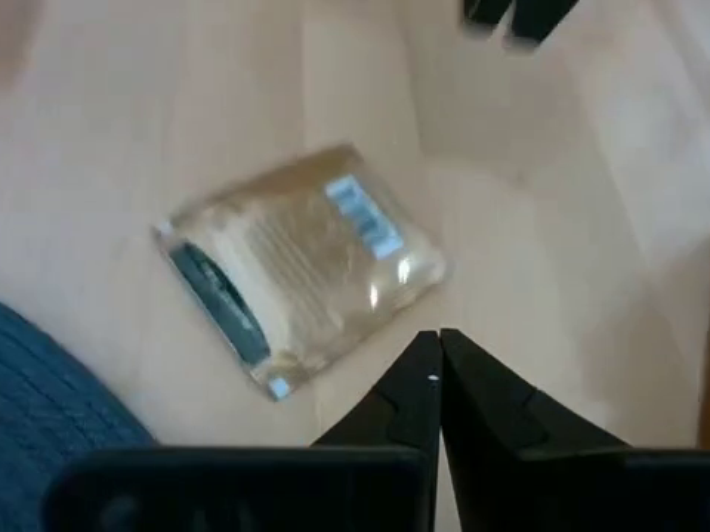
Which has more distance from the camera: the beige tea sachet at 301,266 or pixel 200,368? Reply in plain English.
Looks like the beige tea sachet at 301,266.
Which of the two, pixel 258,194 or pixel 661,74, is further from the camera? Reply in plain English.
Pixel 661,74 is more distant.
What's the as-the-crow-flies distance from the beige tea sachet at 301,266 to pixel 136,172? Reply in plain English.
About 2.5 in.
